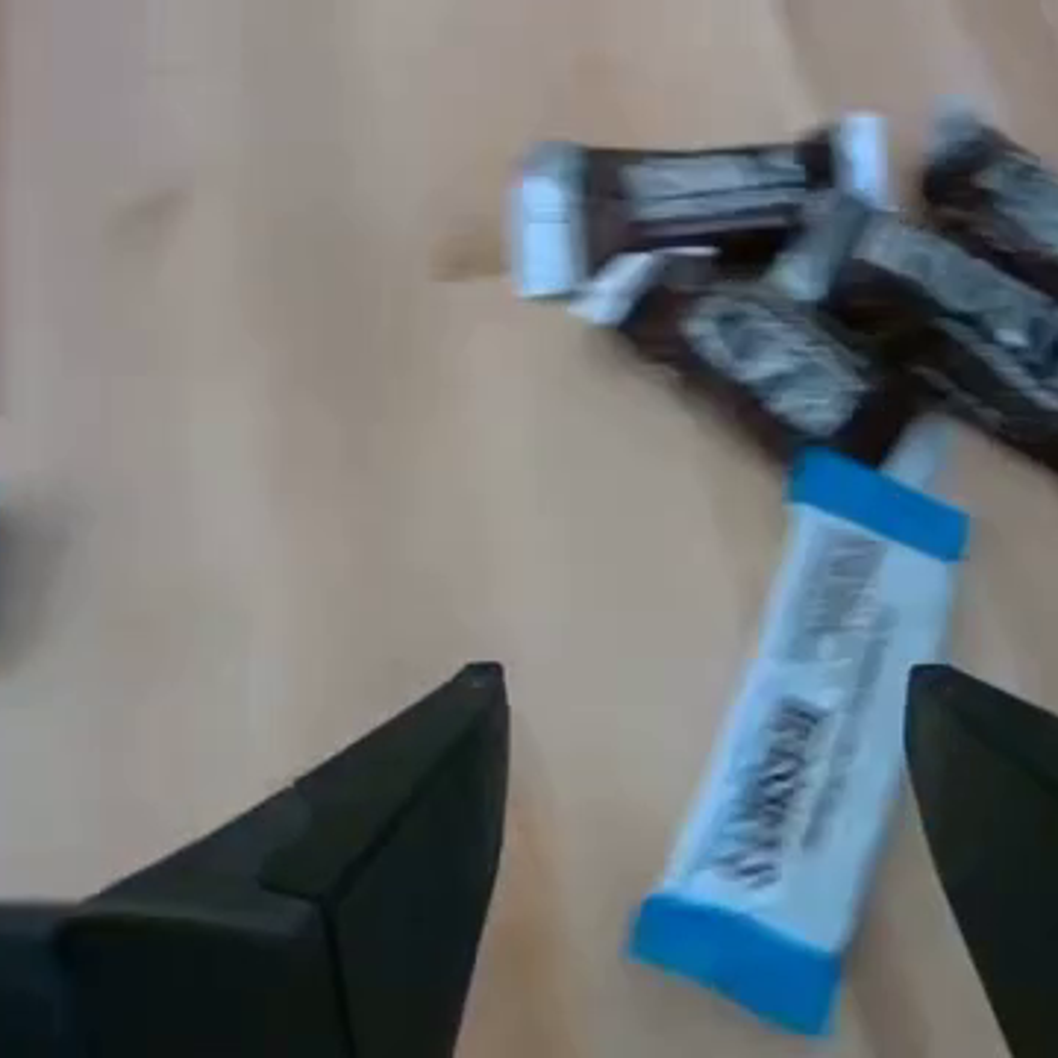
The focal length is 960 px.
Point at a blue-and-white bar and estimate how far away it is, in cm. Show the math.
Pixel: (809, 733)
Edge pixels: (724, 995), (885, 470)
Size in the image = √((885 - 724)² + (995 - 470)²) = 549 px
True size ≈ 9.6 cm
Distance from the camera = focal length × true size / size in the image = 960 × 9.6 / 549 = 16.8 cm
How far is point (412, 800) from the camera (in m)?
0.072
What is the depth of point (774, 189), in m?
0.194
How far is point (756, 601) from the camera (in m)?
0.177
